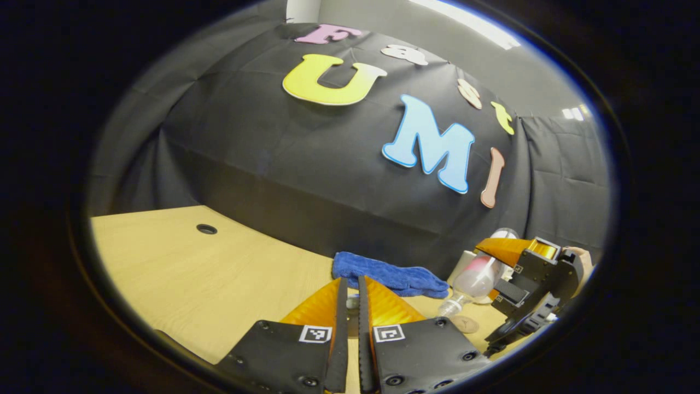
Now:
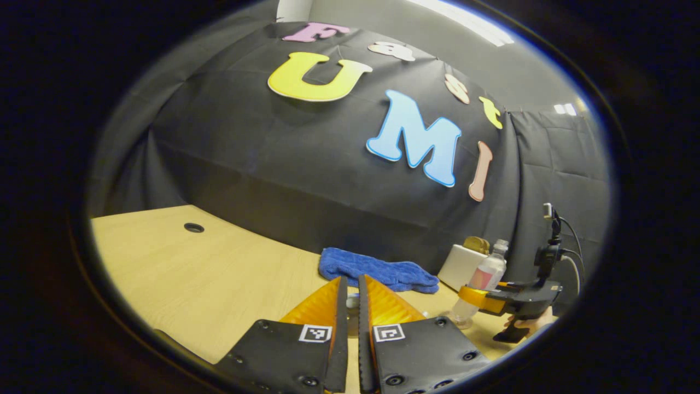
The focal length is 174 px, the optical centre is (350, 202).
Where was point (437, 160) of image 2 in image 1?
[451, 167]
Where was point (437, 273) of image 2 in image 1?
[447, 278]
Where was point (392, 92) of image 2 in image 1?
[407, 97]
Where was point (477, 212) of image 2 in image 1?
[488, 218]
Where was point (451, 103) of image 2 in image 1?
[465, 108]
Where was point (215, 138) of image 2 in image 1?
[228, 139]
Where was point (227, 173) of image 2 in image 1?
[240, 175]
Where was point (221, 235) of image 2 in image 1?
[234, 237]
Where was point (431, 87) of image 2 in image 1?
[445, 92]
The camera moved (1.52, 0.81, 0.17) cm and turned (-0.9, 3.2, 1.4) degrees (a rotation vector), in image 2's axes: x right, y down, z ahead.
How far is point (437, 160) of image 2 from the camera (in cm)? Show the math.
Same point in image 1: (451, 167)
Lens distortion: too large to triangulate
Depth ≈ 58.5 cm
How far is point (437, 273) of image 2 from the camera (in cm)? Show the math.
Same point in image 1: (447, 278)
Lens distortion: too large to triangulate
Depth ≈ 61.2 cm
